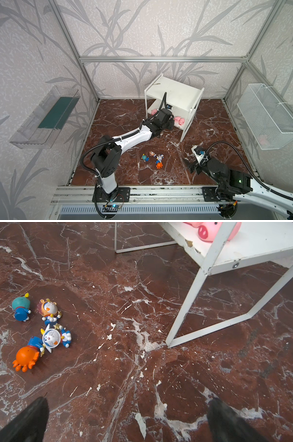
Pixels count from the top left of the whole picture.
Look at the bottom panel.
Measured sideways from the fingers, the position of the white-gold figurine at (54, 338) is 4.3 inches to the left.
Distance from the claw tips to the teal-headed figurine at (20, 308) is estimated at 10.9 inches.
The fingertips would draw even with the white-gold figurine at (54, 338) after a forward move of 6.1 inches.
